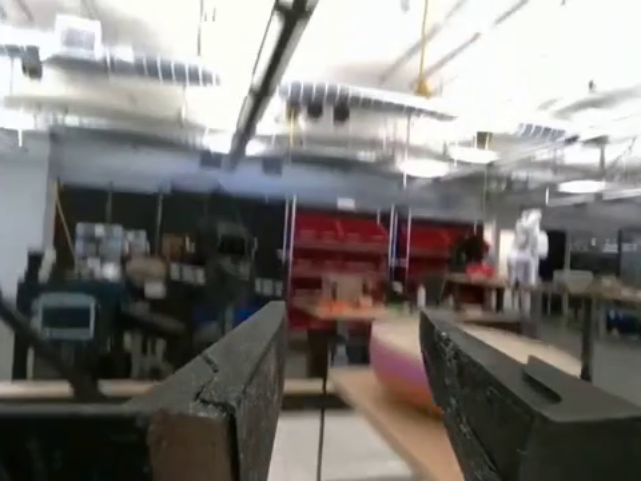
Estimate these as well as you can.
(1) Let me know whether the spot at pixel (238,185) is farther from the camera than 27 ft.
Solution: no
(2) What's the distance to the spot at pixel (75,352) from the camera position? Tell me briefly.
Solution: In this image, the depth of the spot at pixel (75,352) is roughly 8 ft.
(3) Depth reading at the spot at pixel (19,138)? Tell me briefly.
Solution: Measured from the camera, the spot at pixel (19,138) is 12 ft away.
